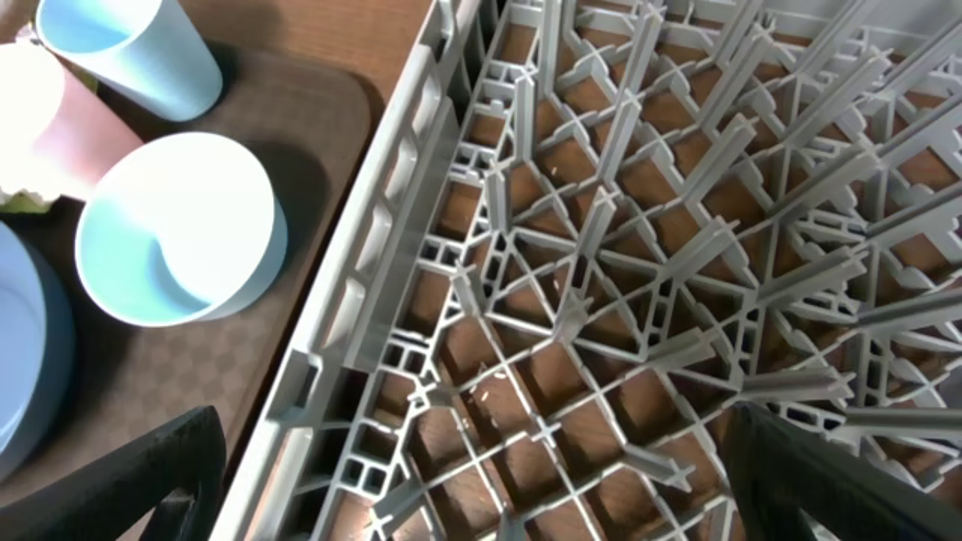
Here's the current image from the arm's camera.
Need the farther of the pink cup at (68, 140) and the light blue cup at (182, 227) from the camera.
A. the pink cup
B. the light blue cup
B
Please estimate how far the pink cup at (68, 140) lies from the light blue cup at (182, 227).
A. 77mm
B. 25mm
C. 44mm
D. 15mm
A
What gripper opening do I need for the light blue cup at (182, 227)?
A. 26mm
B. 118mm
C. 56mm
B
